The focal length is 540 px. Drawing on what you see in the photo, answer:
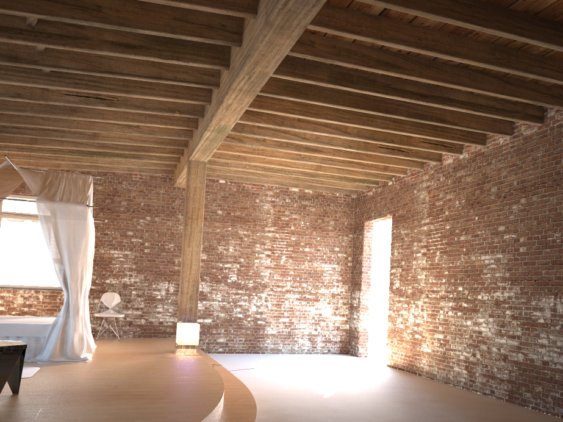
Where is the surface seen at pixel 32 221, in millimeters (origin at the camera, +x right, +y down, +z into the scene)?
(-4796, 224, 10673)

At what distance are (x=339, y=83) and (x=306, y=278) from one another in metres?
6.51

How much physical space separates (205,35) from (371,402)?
184 inches

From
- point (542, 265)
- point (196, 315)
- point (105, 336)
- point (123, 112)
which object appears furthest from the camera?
point (105, 336)

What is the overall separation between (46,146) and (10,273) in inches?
114

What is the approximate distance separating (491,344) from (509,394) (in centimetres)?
74

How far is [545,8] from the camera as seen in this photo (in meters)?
4.76

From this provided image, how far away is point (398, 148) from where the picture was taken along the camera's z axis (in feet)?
29.6

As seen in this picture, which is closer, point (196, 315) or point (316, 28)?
point (316, 28)

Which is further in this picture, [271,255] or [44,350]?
[271,255]

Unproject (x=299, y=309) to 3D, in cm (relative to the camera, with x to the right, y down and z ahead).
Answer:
(41, 220, 1188)

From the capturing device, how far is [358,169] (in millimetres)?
10071

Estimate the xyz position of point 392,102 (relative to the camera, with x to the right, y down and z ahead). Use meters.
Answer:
(1.43, -1.40, 7.06)

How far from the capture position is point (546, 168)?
6.85m

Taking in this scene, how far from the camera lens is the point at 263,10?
452 cm

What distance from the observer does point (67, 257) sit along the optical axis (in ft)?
24.3

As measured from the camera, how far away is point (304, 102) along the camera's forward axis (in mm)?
7340

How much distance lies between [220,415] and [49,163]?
7495 millimetres

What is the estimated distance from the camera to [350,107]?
6.87m

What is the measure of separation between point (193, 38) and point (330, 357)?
793 cm

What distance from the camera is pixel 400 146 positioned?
839 centimetres

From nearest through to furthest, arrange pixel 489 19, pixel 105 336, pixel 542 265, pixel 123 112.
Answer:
pixel 489 19
pixel 542 265
pixel 123 112
pixel 105 336

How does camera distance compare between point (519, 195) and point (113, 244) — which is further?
point (113, 244)
